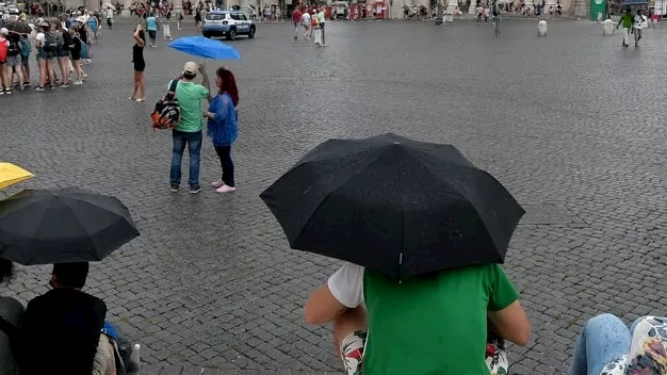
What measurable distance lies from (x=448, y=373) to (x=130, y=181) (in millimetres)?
6259

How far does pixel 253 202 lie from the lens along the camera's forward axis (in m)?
7.41

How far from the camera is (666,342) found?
7.54ft

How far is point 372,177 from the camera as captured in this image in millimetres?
2727

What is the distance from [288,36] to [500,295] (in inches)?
1370

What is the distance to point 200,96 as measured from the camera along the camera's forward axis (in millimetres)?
7750

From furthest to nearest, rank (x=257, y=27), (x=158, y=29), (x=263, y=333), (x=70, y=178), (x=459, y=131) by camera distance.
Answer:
(x=257, y=27) > (x=158, y=29) > (x=459, y=131) > (x=70, y=178) > (x=263, y=333)

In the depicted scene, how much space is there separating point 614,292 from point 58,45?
1362cm

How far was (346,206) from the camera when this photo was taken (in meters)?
2.62

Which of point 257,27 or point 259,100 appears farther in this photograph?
point 257,27

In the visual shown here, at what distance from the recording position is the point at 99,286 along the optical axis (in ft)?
17.6

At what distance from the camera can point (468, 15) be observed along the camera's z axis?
5446 cm

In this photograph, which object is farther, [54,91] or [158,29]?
[158,29]

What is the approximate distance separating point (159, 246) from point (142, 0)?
186 feet

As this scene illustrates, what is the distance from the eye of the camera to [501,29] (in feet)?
129

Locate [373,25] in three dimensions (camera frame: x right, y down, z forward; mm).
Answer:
(2441, -10060, 47931)

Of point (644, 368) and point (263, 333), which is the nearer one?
point (644, 368)

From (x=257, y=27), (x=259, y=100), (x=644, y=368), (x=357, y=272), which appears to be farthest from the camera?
(x=257, y=27)

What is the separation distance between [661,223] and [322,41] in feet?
73.7

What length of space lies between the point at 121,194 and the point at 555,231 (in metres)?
4.04

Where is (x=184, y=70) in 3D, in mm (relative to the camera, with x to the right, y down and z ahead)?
(-1513, -1190, 7857)

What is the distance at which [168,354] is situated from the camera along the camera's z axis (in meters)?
4.48

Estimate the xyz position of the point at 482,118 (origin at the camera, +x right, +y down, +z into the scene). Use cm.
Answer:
(225, -106, 1195)
